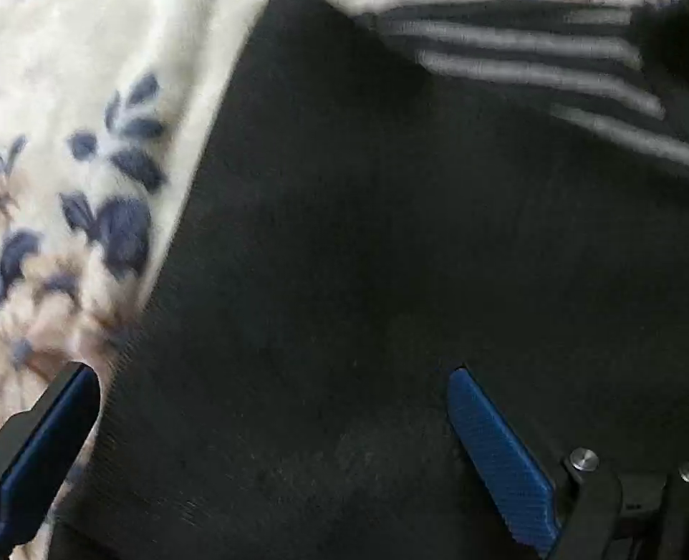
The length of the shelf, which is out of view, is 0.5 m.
**Pixel (139, 410) and the floral blanket at (16, 111): which is further from the camera? Tell me briefly.**
The floral blanket at (16, 111) is deeper.

**Distance of the floral blanket at (16, 111) relative to the point at (410, 218) (inches)? Tell me briefly.**
About 8.2 inches, straight-line.

**Give the depth of the point at (410, 218) relative to the camera. [inches] Tell me briefly.**
Close to 5.6 inches.

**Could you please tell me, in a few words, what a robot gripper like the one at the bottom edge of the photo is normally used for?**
Grasping and holding objects

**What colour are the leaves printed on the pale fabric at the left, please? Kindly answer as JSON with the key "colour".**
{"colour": "dark blue"}

**How much deeper does pixel (300, 162) sit in the image than pixel (246, 384) (inches)? Tell me briefly.**
Approximately 0.8 inches.

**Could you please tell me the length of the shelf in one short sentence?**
The shelf is 0.5 m long.

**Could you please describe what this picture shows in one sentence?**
A gripper with blue-padded fingers is positioned over a large piece of black fabric, with pale floral-patterned fabric on the left and dark material with light stripes at the top right.

